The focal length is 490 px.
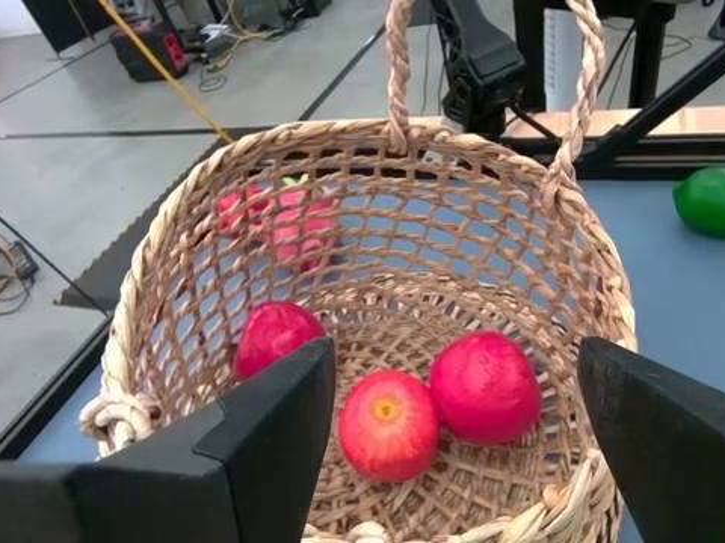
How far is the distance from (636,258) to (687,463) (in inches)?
18.82

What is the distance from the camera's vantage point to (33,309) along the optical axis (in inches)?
91.09

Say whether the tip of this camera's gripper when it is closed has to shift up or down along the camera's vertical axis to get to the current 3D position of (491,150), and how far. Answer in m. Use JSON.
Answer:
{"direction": "up", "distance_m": 0.097}

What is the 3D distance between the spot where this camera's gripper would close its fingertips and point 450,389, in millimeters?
240

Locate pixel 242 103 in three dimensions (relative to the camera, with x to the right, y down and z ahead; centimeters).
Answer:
(-84.0, -119.5, 356.6)

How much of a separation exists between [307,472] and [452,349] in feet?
0.902

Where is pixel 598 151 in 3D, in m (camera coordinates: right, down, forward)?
(0.287, -0.146, 0.568)

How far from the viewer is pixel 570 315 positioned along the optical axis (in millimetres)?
338

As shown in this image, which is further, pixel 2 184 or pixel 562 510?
pixel 2 184

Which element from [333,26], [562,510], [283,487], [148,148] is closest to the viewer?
[283,487]

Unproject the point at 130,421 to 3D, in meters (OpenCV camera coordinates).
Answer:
(-0.083, 0.054, 0.184)

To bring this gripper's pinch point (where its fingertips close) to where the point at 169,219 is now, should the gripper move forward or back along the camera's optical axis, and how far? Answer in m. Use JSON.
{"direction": "forward", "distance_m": 0.161}

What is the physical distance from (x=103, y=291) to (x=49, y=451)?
194.9 cm

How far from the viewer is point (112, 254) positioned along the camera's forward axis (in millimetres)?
2468

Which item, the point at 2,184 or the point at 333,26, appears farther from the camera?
the point at 333,26

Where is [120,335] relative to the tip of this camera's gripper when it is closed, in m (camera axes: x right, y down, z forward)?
(-0.126, 0.008, 0.116)

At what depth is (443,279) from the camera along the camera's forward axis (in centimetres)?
45.2

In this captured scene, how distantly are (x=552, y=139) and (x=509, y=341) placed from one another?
0.391 m

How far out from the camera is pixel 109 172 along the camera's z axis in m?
3.190

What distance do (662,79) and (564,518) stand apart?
2931mm

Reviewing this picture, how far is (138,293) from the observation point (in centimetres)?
24.0

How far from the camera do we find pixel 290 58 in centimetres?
408.1

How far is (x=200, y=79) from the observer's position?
419.4 centimetres

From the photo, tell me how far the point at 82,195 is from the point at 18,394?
1.490 metres

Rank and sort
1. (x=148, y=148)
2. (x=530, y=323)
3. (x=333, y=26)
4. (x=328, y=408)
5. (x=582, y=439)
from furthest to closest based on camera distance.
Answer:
(x=333, y=26), (x=148, y=148), (x=530, y=323), (x=582, y=439), (x=328, y=408)

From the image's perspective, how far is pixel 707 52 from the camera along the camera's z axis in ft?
8.302

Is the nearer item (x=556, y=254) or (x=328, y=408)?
(x=328, y=408)
